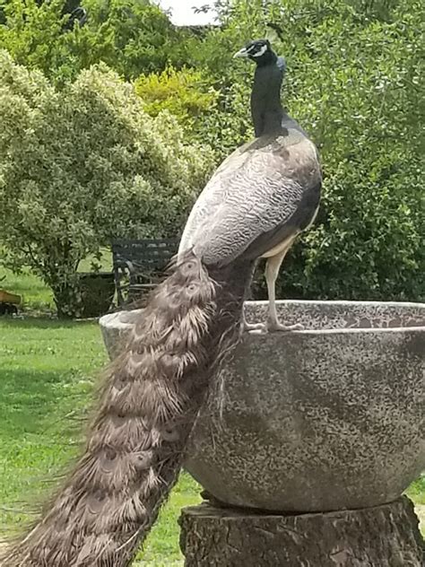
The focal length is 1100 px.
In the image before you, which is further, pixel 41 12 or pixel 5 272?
pixel 5 272

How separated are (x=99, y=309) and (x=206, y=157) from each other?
238 cm

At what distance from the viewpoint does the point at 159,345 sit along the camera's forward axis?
2850 mm

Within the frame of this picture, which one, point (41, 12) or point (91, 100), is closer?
point (91, 100)

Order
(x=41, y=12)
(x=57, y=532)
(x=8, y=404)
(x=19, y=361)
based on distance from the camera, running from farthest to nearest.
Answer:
(x=41, y=12)
(x=19, y=361)
(x=8, y=404)
(x=57, y=532)

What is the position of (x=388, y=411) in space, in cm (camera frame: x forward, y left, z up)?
(295, -47, -34)

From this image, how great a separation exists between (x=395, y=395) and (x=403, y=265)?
362 inches

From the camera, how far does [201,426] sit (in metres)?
2.93

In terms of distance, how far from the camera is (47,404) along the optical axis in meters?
7.62

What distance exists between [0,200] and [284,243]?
1063 cm

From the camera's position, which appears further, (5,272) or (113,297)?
(5,272)

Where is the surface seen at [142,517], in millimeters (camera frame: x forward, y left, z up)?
(2609, 167, -554)

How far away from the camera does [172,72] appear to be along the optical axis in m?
18.2

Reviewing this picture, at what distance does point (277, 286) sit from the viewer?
1230 cm

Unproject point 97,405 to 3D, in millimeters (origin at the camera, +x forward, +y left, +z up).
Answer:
(2969, 311, -330)

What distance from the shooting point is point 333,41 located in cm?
764

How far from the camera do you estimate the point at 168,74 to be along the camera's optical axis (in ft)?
60.8

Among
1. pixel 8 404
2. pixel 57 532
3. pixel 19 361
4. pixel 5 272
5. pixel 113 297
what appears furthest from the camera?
pixel 5 272

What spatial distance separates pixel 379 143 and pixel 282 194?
439 cm

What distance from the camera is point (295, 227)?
3.08m

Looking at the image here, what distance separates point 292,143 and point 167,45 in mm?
18680

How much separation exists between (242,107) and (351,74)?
3995 millimetres

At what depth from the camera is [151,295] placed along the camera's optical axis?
3033 millimetres
